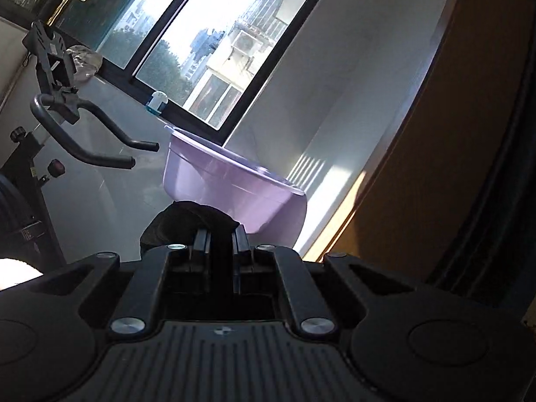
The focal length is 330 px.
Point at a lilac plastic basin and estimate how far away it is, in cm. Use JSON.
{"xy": [204, 173], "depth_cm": 79.2}
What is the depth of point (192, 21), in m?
1.290
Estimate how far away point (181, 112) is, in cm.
128.2
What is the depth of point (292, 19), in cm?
127.9
